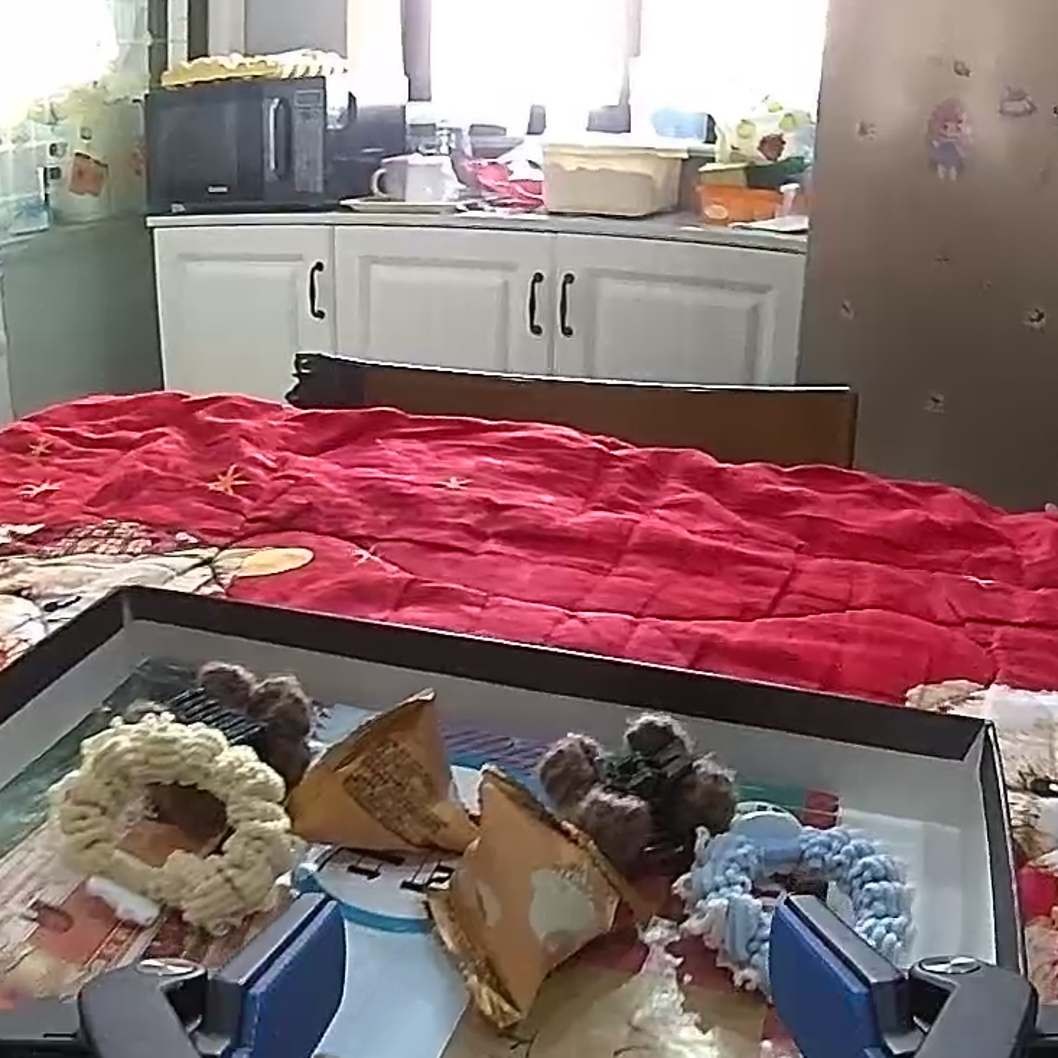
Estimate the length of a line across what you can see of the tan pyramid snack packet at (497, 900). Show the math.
Actual size ≈ 4.6 cm
Endpoints: (447, 951), (570, 828)
Apparent size = sqrt((570 - 447)^2 + (951 - 828)^2) = 174 px
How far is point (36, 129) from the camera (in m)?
1.821
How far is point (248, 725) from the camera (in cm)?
32.3
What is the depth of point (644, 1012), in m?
0.260
